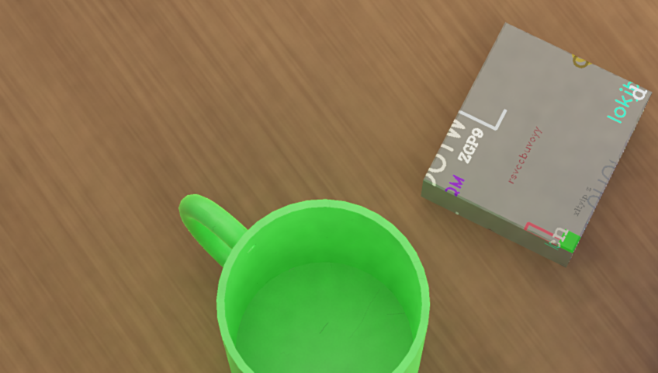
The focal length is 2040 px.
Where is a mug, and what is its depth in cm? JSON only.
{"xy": [314, 288], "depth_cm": 88.1}
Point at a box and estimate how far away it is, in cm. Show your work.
Pixel: (535, 144)
Endpoints: (491, 230), (577, 56)
Apparent span = sqrt((577 - 491)**2 + (230 - 56)**2) = 194 px
Physical span ~ 8.4 cm
Distance from the camera = focal length * physical span / apparent span = 2040 * 8.4 / 194 = 88.3 cm
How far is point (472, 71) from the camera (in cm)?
91.2
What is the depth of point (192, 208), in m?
0.816
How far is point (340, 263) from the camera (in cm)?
88.3
